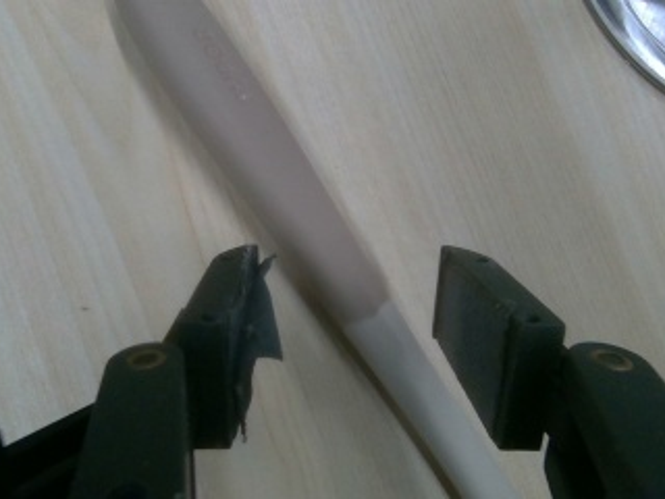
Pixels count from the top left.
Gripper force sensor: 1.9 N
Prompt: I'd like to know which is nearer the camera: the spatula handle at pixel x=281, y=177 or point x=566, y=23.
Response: spatula handle at pixel x=281, y=177

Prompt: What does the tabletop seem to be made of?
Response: It seems to be light wood or a wood-look laminate.

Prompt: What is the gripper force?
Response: The gripper force reads 1.9 N.

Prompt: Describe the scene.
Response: A long, two-toned utensil handle lies diagonally on a pale wood-grain surface between two dark gripper fingers. The left finger has a torn, ragged piece of material on it. Part of a shiny, round-edged object shows in the top right corner.

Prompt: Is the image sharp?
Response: No, it is rather soft and slightly blurry.

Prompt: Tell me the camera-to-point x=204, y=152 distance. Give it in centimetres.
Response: 12.7

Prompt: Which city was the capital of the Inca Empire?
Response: Cusco was the capital of the Inca Empire.

